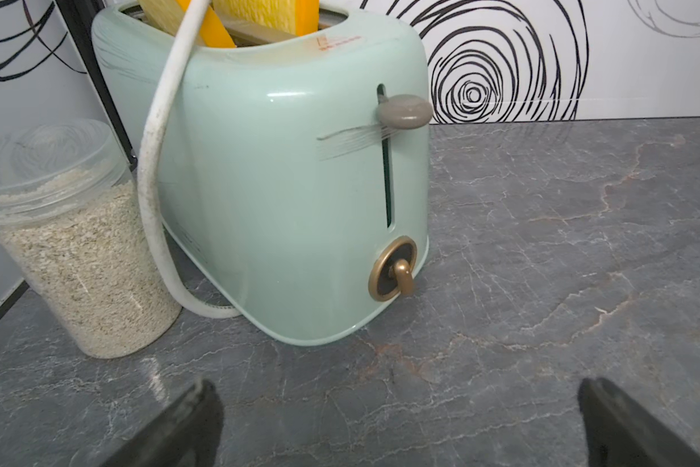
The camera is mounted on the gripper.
Using the gripper's own axes, the move from the fingertips to the mint-green toaster seen at <295, 193> is 1.9 inches left, 0.1 inches up and 3.7 inches forward.
